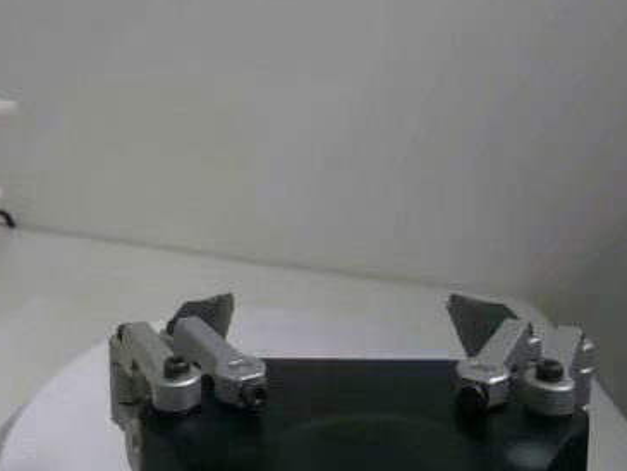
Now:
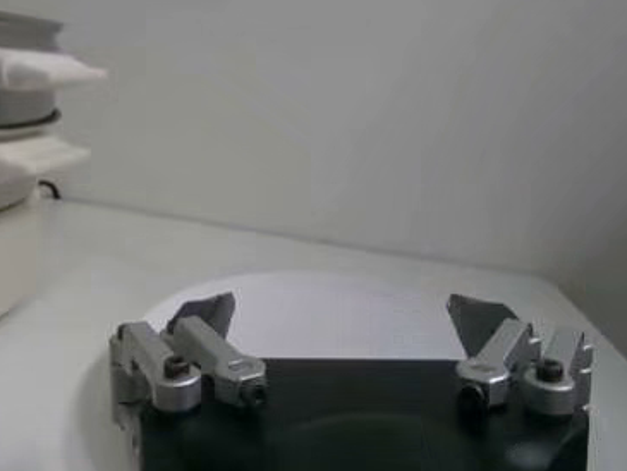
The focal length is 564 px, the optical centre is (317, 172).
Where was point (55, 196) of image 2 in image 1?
[7, 223]
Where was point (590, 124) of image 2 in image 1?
[571, 136]
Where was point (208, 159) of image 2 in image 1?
[168, 181]
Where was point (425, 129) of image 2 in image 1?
[395, 146]
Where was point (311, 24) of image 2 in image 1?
[271, 37]
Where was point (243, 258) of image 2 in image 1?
[200, 289]
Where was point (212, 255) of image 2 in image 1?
[167, 287]
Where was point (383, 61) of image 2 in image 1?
[349, 74]
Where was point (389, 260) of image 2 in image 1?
[360, 285]
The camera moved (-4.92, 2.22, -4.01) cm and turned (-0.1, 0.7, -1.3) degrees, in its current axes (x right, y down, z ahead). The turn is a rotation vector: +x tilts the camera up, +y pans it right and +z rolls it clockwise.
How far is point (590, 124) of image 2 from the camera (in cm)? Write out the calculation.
Same point in image 1: (571, 136)
Lens distortion: small
Corrected for the turn = (571, 136) rotated by (0.1, -0.7, 1.3) degrees = (564, 141)
Disparity in x = 564 - 590 = -26 px
Pixels from centre = 564 - 317 = 247 px
Depth = (focal length · move right - pixels from centre · move ahead) / disparity = (564 · (-4.92) - 247 · (-4.01)) / (-26) = (-2774.88 - (-990.47)) / (-26) = -1784.41 / (-26) = 68.6 cm
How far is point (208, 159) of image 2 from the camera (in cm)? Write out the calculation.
Same point in image 1: (168, 181)
Lens distortion: small
Corrected for the turn = (168, 181) rotated by (0.1, -0.7, 1.3) degrees = (160, 177)
Disparity in x = 160 - 208 = -48 px
Pixels from centre = 160 - 317 = -157 px
Depth = (focal length · move right - pixels from centre · move ahead) / disparity = (564 · (-4.92) - (-157) · (-4.01)) / (-48) = (-2774.88 - 629.57) / (-48) = -3404.45 / (-48) = 70.9 cm
